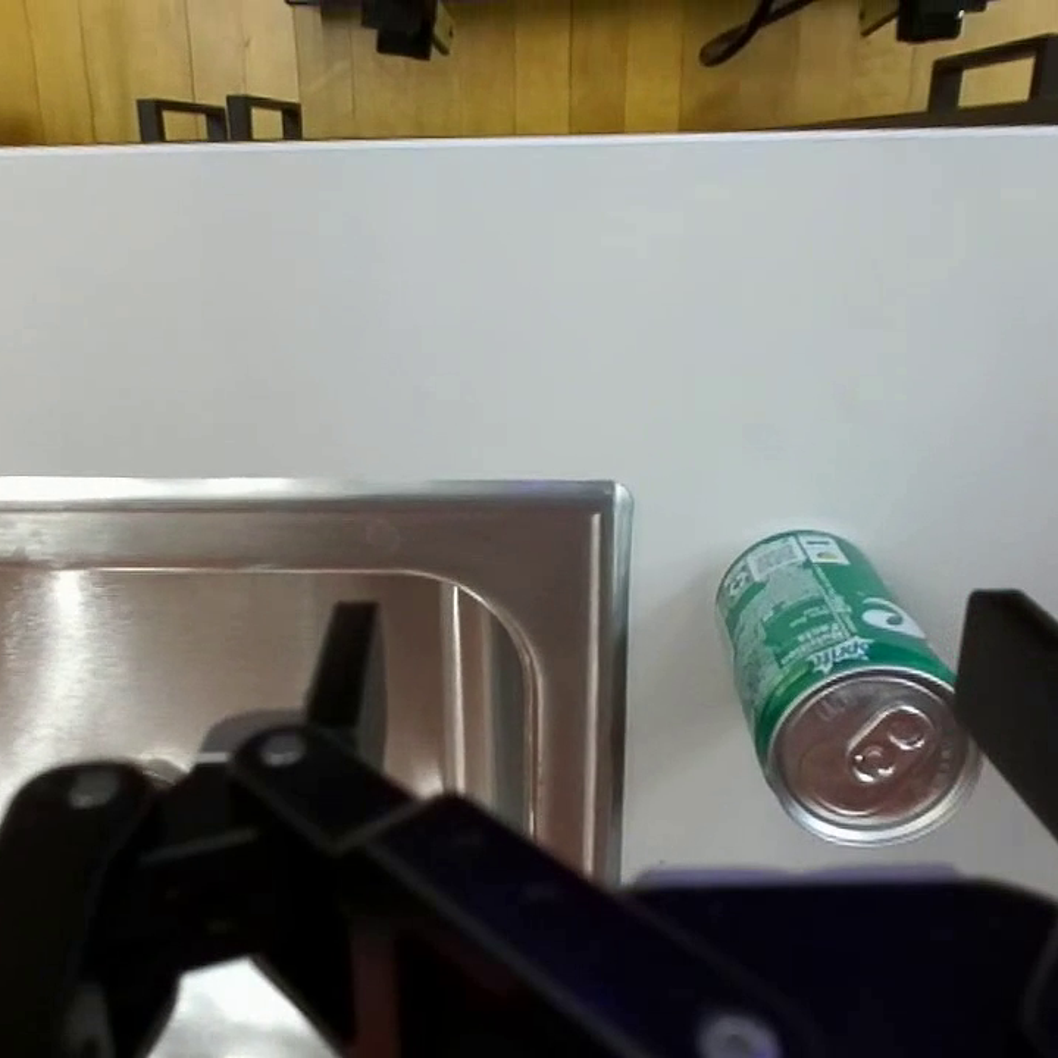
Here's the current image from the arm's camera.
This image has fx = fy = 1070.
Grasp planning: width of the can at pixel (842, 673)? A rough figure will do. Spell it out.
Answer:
Five centimetres
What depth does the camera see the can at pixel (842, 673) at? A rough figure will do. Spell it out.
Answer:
Twenty-eight centimetres
